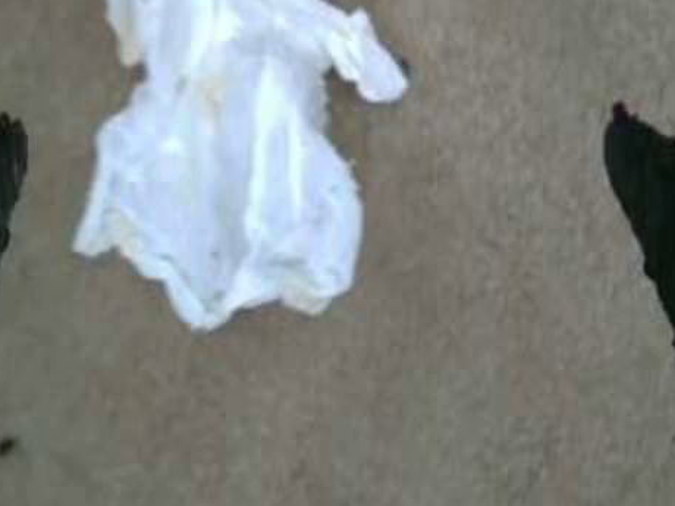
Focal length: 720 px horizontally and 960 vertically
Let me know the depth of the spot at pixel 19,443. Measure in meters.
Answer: Roughly 0.206 meters.
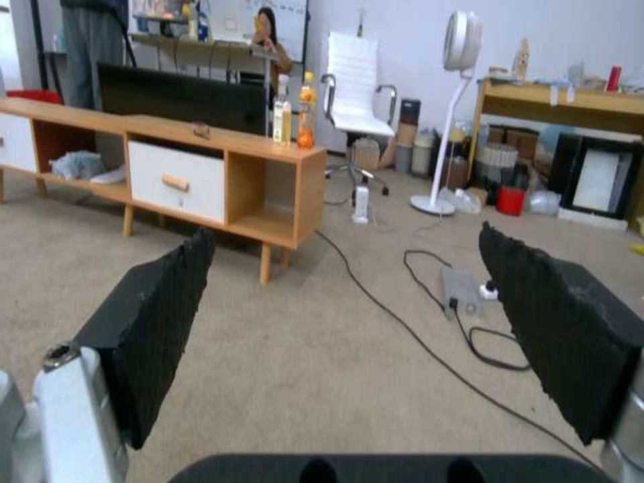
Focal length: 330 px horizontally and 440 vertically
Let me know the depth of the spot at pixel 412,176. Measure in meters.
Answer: Roughly 3.302 meters.
